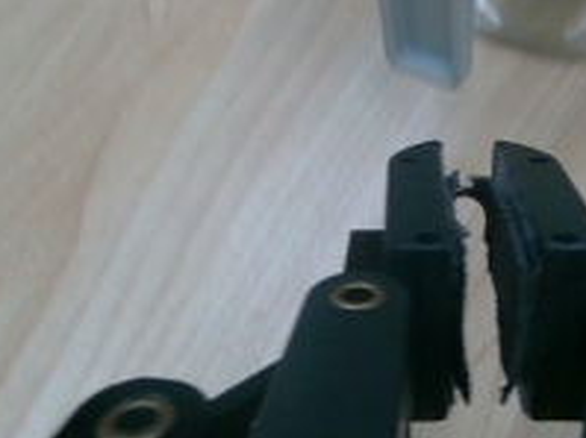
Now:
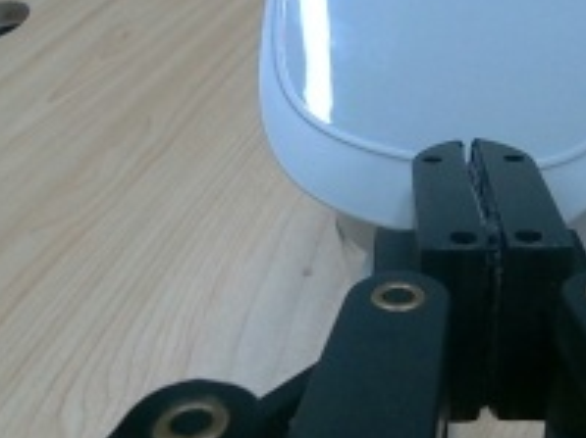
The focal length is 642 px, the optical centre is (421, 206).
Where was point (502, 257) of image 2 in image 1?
on the gripper
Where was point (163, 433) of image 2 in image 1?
on the gripper
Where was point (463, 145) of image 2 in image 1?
moved
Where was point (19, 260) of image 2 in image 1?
out of view
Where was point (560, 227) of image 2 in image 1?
on the gripper
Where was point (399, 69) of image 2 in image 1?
out of view
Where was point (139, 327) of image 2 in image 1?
out of view
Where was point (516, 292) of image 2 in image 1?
on the gripper
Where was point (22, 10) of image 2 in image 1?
out of view
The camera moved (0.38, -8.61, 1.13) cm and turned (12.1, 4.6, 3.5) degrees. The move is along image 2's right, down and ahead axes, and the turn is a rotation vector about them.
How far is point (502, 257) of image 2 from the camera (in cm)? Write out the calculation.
Match in image 1: it moves with the camera, so can't triangulate
Depth ≈ 8.6 cm
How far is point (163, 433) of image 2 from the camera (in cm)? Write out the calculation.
Match in image 1: it moves with the camera, so can't triangulate
Depth ≈ 5.8 cm
